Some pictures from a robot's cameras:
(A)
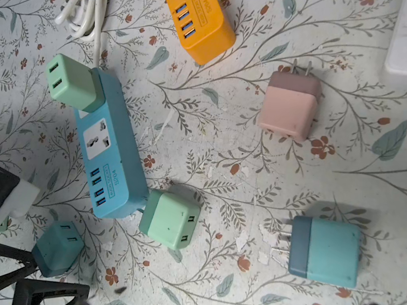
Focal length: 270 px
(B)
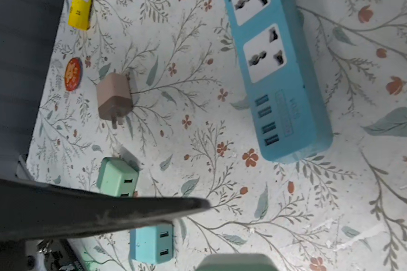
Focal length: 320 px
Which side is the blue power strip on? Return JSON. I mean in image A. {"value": "left"}
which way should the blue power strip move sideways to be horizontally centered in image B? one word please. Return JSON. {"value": "left"}
